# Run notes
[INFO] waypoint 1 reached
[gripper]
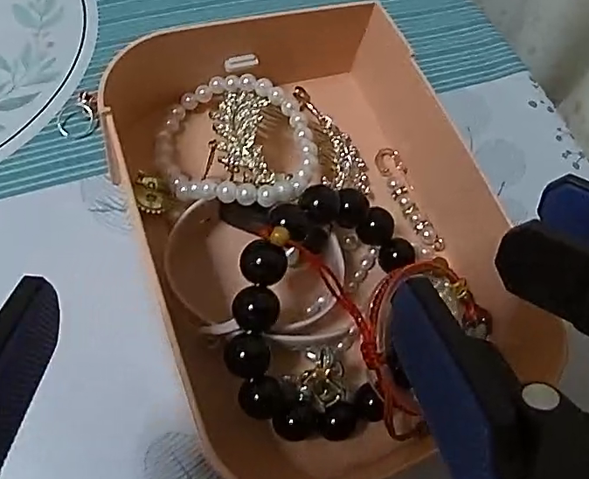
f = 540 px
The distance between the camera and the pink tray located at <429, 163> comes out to 22.6 cm.
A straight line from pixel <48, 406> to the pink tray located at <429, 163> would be 18.0 cm long.
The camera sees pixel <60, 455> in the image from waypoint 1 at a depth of 16.7 cm.
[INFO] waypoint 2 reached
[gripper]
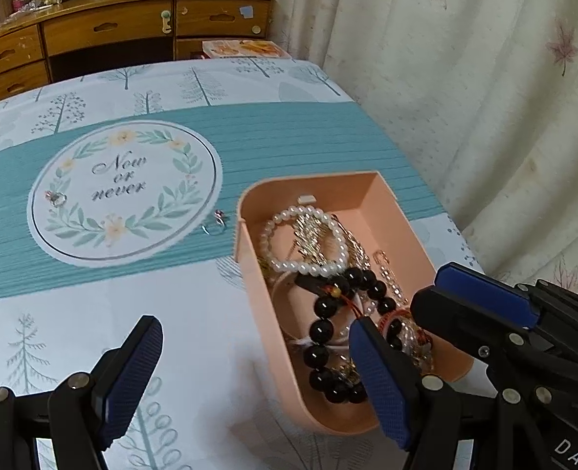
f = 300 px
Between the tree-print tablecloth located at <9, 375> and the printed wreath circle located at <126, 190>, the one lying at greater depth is the printed wreath circle.
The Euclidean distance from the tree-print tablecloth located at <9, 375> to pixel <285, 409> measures 20.0 cm.
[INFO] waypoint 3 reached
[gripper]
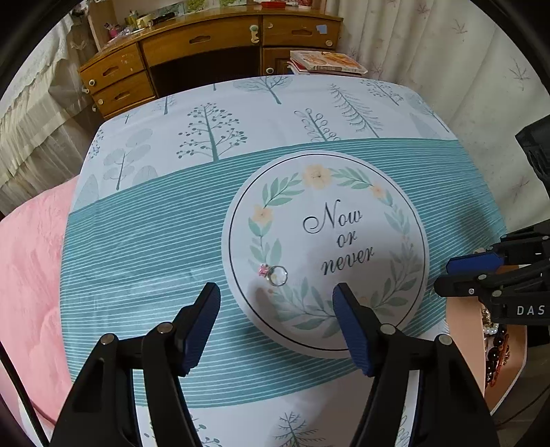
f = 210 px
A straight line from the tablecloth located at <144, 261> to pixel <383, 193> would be 25.0 cm long.
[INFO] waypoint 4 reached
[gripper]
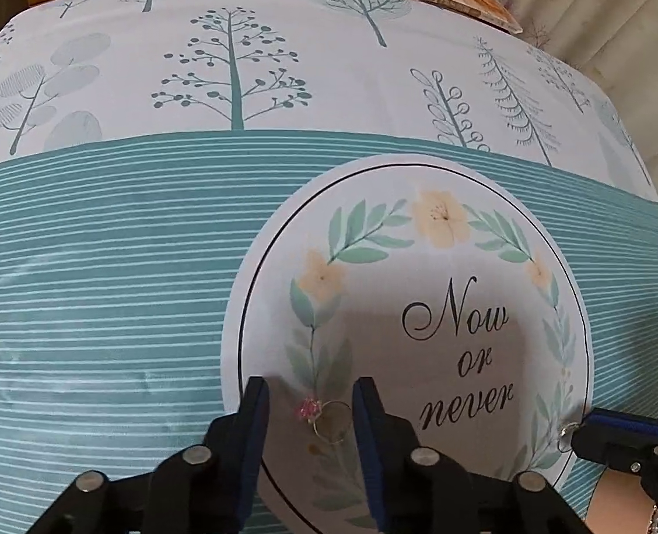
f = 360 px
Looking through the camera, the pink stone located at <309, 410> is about 12.6 cm away.
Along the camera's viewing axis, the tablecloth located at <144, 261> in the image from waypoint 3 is 16.9 cm out.
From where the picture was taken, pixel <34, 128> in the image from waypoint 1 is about 21.9 cm away.
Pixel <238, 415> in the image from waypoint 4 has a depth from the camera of 9.1 cm.
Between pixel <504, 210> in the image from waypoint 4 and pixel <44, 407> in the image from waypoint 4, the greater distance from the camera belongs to pixel <504, 210> in the image from waypoint 4.
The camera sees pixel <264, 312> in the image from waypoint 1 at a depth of 16.9 cm.
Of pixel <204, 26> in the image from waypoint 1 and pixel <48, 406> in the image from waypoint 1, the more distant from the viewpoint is pixel <204, 26> in the image from waypoint 1.
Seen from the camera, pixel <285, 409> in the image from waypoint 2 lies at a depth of 16.5 cm.
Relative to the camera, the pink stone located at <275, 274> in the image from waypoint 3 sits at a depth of 16.9 cm.
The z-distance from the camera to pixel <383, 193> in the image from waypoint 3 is 20.3 cm.
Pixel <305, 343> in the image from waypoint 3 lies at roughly 14.7 cm from the camera.
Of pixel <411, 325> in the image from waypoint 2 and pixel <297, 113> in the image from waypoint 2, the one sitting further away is pixel <297, 113> in the image from waypoint 2.
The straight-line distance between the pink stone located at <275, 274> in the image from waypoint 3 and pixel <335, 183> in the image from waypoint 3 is 11.0 cm.
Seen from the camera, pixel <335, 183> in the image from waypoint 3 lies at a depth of 20.4 cm.
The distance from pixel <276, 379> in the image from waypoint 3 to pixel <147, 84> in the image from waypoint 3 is 109.4 cm.
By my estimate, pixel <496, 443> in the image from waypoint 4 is 13.9 cm from the camera.
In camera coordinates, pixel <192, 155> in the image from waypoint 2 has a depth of 29.2 cm.
